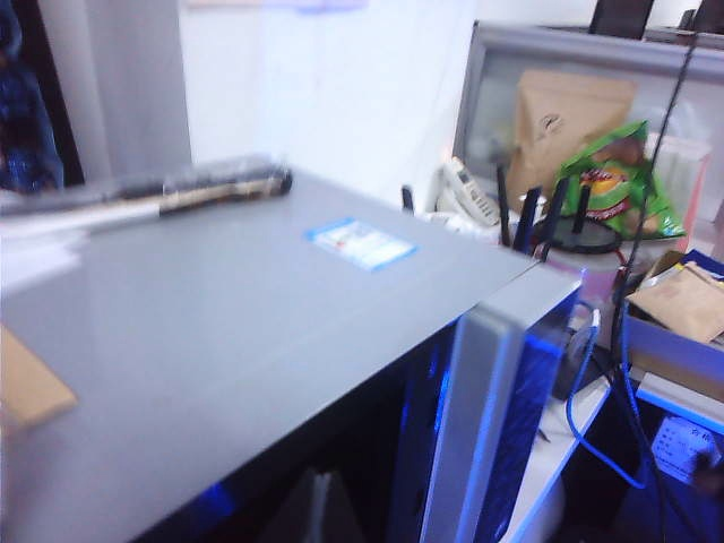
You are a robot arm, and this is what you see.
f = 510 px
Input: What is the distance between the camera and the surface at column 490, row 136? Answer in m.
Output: 1.162 m
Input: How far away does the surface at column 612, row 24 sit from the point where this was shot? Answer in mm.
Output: 1311 mm
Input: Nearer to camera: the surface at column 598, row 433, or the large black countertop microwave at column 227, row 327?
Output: the large black countertop microwave at column 227, row 327
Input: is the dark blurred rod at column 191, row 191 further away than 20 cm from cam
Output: yes
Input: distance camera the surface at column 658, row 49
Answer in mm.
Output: 902 mm
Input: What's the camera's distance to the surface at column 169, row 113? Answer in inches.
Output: 22.7 in
